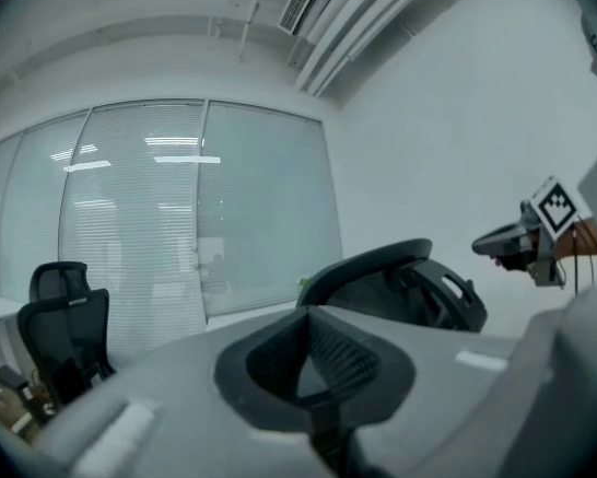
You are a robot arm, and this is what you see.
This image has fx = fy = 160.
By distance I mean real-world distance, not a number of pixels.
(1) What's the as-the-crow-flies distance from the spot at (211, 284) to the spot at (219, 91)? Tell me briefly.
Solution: Best guess: 1500 mm.
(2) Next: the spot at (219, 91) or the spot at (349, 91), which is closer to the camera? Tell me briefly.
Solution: Looks like the spot at (219, 91).
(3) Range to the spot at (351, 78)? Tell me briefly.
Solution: I'd say 1251 mm.
